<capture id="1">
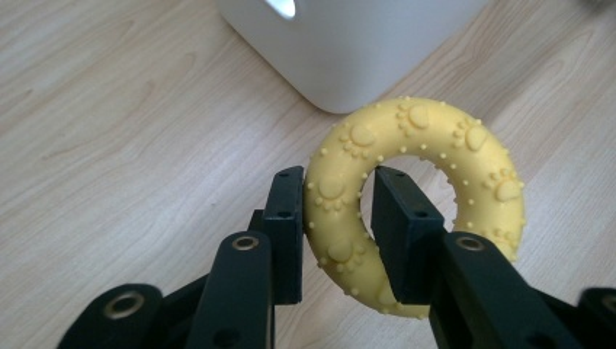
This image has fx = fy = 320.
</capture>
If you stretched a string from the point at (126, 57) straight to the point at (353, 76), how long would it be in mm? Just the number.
199
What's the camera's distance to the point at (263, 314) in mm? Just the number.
51
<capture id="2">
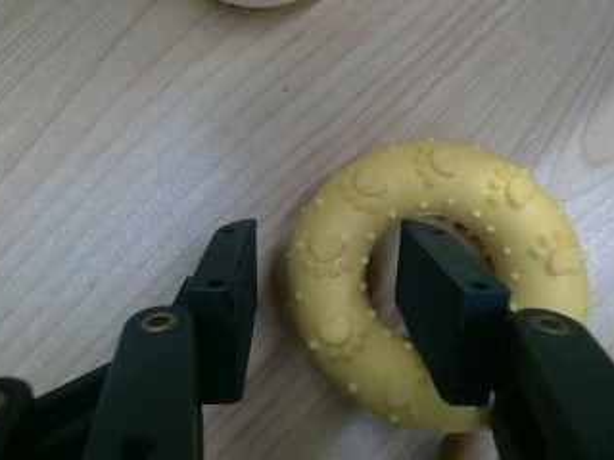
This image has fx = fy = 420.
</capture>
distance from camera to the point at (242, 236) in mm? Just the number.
89
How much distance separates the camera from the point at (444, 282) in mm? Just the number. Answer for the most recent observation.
74
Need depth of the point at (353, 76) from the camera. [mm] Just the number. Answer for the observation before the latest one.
199
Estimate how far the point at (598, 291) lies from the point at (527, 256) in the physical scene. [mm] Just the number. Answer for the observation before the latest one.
209
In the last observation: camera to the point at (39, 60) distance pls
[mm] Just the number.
126
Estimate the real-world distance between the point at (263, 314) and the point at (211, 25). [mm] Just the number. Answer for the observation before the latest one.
287
